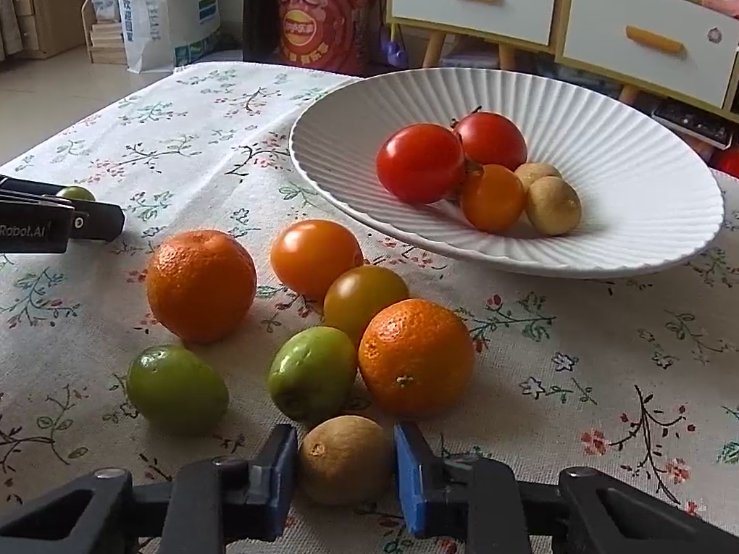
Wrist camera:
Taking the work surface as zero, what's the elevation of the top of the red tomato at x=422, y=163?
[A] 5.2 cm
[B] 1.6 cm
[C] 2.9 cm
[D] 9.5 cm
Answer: A
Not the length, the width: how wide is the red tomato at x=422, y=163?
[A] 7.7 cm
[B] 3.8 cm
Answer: B
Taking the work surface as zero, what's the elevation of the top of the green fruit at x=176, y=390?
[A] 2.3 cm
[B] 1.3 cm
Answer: A
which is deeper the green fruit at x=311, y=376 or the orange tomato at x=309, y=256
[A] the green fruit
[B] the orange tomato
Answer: B
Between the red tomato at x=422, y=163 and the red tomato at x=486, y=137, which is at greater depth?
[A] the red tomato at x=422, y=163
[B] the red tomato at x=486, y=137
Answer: B
